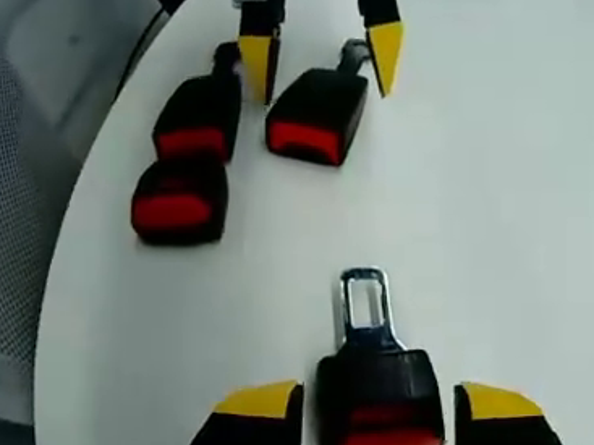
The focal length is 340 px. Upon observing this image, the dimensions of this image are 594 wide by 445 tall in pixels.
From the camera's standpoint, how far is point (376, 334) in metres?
0.14

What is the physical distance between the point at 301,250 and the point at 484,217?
0.375ft

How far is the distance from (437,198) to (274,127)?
0.11 meters

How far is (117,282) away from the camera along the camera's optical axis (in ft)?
0.61

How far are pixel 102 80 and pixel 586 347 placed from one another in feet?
1.56

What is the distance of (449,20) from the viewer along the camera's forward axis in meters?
0.33

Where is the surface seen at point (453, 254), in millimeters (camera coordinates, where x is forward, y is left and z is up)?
(179, -88, -19)

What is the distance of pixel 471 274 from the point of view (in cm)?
17.2

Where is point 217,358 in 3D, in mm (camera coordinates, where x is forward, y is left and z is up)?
(161, 42, -67)

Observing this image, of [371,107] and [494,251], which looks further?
[371,107]

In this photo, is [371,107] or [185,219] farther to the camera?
[371,107]

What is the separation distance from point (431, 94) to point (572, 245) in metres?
0.16

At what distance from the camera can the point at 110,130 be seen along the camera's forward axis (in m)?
0.26

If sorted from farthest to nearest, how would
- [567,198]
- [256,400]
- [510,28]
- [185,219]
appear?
1. [510,28]
2. [567,198]
3. [185,219]
4. [256,400]

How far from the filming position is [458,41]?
303mm

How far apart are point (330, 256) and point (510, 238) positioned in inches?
4.39

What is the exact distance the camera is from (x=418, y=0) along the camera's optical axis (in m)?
0.36

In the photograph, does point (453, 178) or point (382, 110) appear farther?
point (382, 110)

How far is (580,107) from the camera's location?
248mm

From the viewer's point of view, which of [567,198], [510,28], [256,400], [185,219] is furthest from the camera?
[510,28]

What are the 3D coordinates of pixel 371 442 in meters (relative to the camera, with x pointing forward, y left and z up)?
(0.110, -0.024, -0.084)

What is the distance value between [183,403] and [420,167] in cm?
19.8

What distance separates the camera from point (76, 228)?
0.21 m
